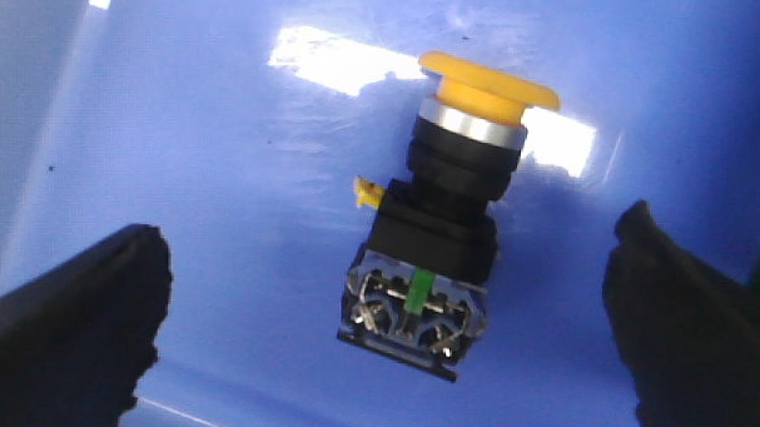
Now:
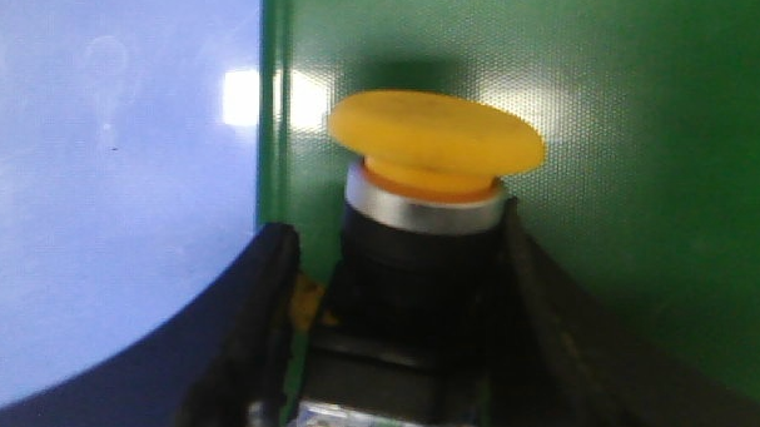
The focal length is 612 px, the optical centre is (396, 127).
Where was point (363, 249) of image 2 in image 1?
moved
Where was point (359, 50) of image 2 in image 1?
out of view
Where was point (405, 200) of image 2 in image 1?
moved
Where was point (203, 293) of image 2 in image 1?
on the gripper
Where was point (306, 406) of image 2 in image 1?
moved
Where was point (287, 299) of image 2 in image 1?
on the gripper
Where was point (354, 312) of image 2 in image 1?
moved
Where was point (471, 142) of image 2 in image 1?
moved
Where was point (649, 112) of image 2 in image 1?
out of view
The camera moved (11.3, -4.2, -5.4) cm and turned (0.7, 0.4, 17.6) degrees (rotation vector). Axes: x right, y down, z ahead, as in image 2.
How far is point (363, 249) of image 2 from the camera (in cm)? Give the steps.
Same point in image 1: it moved, so can't triangulate
Depth by eye ≈ 11.2 cm
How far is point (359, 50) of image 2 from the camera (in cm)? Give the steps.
Same point in image 1: out of view, so can't triangulate
Depth by eye ≈ 16.4 cm
